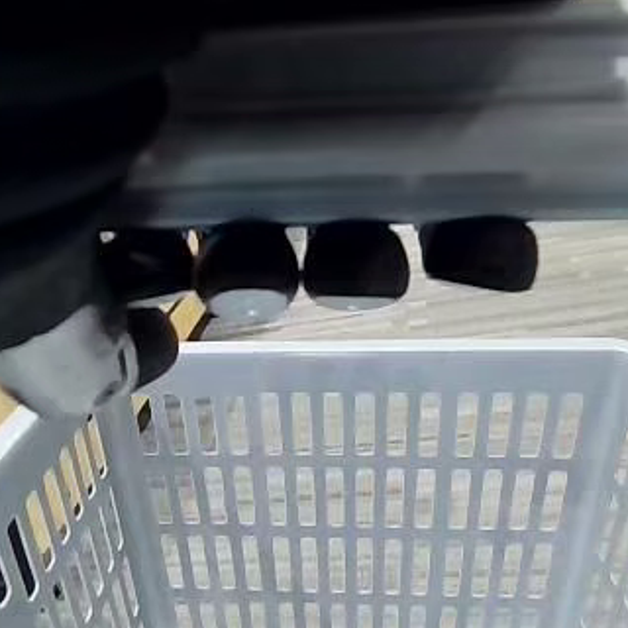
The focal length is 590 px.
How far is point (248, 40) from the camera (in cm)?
7.3
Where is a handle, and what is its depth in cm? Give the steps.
Location: (605, 163)
Endpoints: (492, 14), (496, 214)
Span in pixels = √((496 − 492)² + (214 − 14)²) = 200 px
Physical span ≈ 2.3 cm
Depth = focal length × physical span / span in pixels = 590 × 2.3 / 200 = 6.8 cm
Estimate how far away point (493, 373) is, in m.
0.277
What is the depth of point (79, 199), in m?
0.064
